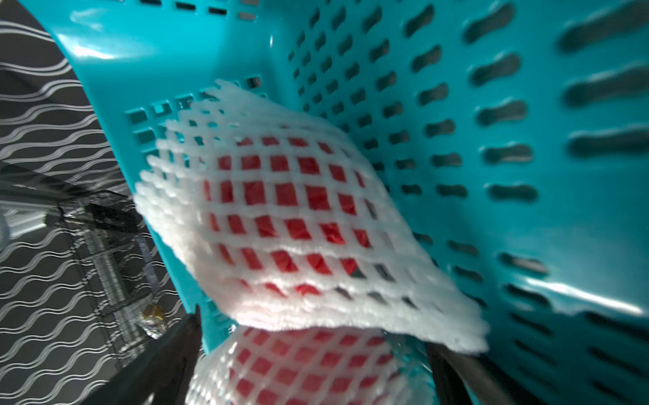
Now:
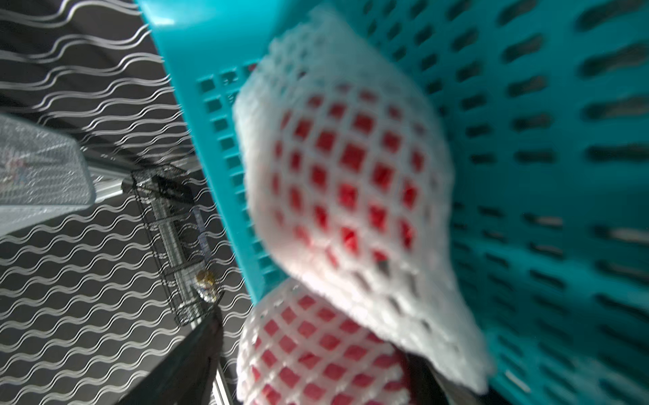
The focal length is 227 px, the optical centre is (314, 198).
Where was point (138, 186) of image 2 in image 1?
[66, 217]
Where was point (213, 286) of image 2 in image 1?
[163, 321]
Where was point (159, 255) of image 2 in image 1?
[95, 294]
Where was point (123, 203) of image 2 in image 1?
[46, 237]
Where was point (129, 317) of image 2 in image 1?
[56, 372]
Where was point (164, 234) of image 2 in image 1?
[101, 269]
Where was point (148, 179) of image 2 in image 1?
[80, 209]
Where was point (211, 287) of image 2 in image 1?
[160, 322]
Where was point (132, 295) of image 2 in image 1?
[60, 345]
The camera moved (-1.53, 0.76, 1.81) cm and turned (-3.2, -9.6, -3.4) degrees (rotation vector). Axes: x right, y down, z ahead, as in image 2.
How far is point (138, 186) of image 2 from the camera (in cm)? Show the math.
Same point in image 1: (66, 217)
Lens distortion: small
With the camera's turn undone = (66, 217) rotated by (3.2, 9.6, 3.4) degrees = (137, 191)
Shift in y = 191 - 186 = 5 px, too small to triangulate
Depth by eye: about 52.0 cm
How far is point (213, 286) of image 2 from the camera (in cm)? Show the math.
Same point in image 1: (163, 321)
Lens distortion: small, but non-square pixels can throw off triangulation
Depth by eye: about 57.5 cm
